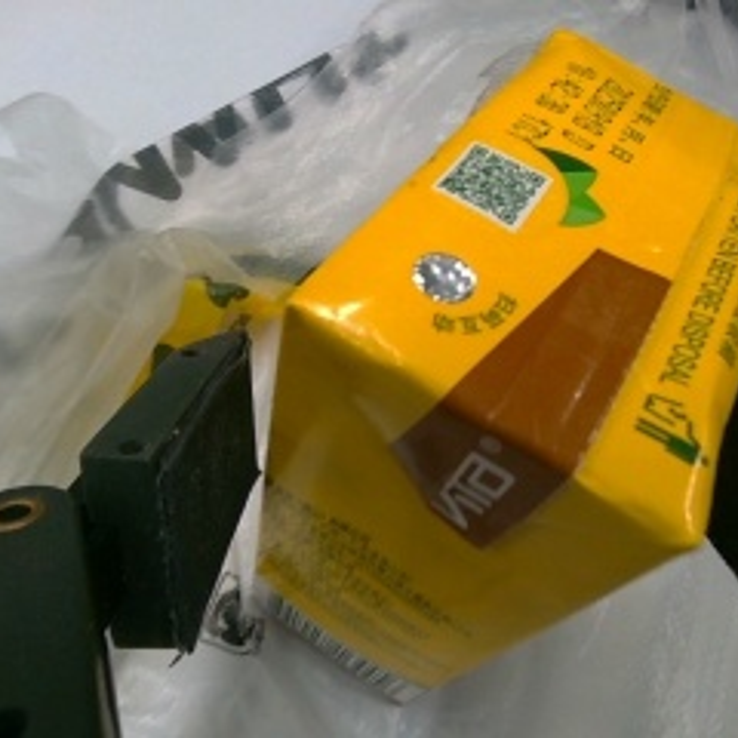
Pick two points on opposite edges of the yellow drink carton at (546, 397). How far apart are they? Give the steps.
Physical size: about 4.1 cm
Endpoints: (370, 221), (694, 545)
Size in the image = sqrt((694 - 370)^2 + (545 - 221)^2) = 458 px
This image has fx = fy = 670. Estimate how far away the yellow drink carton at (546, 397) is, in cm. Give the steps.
Depth = focal length * physical size / size in the image = 670 * 4.1 / 458 = 6.0 cm
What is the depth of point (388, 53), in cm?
19.5
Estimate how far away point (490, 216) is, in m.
0.068
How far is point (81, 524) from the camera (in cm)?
6.7
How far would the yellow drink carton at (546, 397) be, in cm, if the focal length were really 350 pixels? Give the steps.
Depth = focal length * physical size / size in the image = 350 * 4.1 / 458 = 3.1 cm
